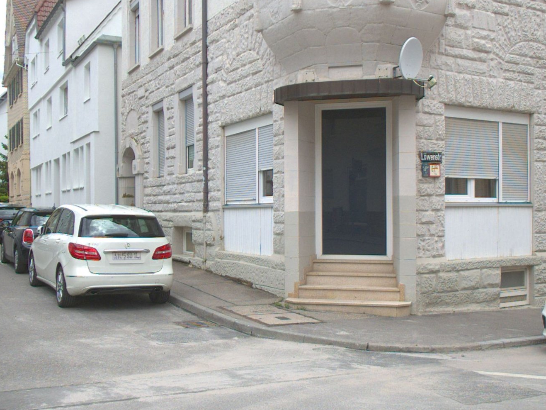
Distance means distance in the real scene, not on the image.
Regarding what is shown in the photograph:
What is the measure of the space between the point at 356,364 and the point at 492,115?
20.0 ft

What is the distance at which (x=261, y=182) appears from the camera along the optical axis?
12.3 m

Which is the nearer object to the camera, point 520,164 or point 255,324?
point 255,324

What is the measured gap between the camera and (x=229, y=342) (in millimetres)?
8197

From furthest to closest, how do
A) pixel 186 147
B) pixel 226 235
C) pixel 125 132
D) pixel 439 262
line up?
pixel 125 132 > pixel 186 147 > pixel 226 235 > pixel 439 262

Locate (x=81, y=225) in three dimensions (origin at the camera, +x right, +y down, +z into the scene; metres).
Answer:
(-2.96, 0.31, 10.29)

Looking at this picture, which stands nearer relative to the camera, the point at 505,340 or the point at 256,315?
the point at 505,340

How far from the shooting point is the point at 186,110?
16007 millimetres

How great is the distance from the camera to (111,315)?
9.96 meters

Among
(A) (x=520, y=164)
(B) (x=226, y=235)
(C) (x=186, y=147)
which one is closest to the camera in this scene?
(A) (x=520, y=164)

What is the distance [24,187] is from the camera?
4375cm

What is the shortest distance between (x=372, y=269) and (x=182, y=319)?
124 inches

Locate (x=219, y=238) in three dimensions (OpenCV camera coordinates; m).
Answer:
(-1.09, 0.66, 13.71)

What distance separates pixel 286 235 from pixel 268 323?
2491 millimetres

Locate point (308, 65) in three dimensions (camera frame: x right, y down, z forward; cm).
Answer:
(56, -207, 1049)

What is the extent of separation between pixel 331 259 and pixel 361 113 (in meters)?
2.31

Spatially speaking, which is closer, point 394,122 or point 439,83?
point 439,83

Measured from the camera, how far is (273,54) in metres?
11.5

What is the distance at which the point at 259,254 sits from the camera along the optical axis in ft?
40.4

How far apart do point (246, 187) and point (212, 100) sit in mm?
2308

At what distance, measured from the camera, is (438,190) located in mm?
10626

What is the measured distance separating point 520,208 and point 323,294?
4037 millimetres

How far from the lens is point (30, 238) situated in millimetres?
14603
